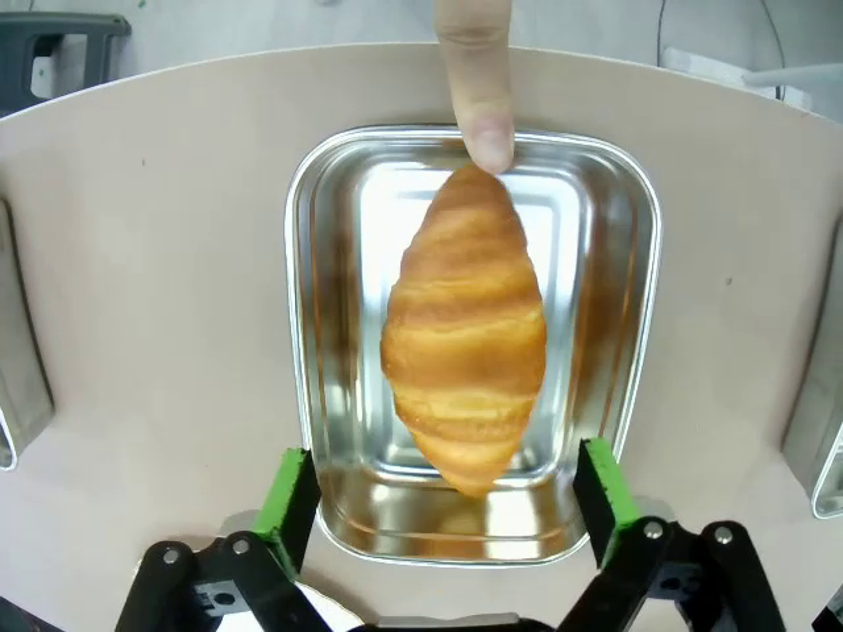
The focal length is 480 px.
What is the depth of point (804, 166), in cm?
17.7
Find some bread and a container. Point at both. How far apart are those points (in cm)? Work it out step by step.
Bread: pixel (464, 348), depth ~ 17.5 cm
Container: pixel (304, 331), depth ~ 16.9 cm
Offset across the image ~ 5.8 cm
Depth offset = 17.5 - 16.9 = 0.6 cm
Straight-line distance = sqrt(offset across the image**2 + depth offset**2) = sqrt(5.8**2 + 0.6**2) = 5.8 cm
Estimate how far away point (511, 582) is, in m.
0.28
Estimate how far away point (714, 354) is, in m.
0.22
